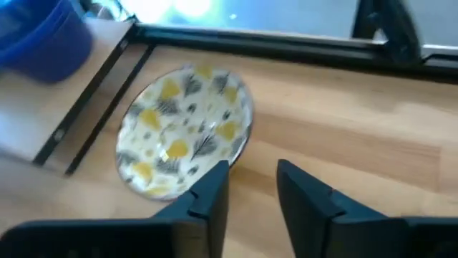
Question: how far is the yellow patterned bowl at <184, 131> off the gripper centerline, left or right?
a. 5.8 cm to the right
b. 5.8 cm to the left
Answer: b

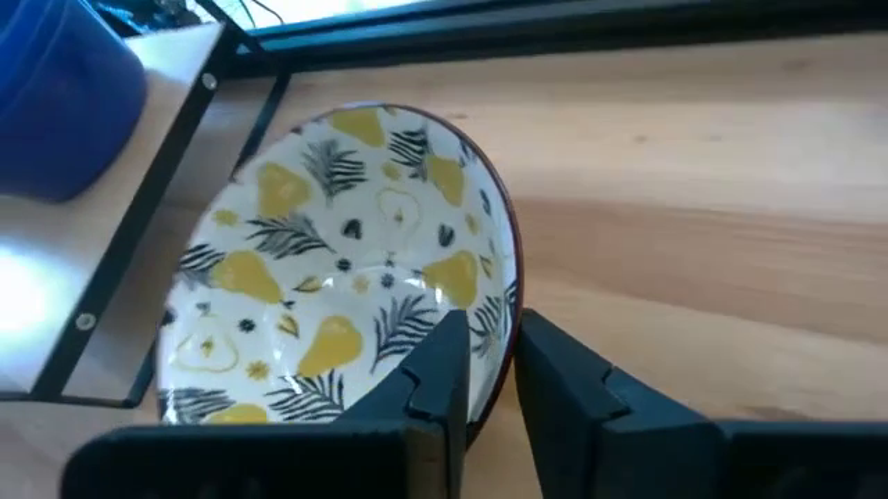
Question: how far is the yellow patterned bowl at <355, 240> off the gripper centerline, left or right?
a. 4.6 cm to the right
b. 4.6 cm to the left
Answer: b

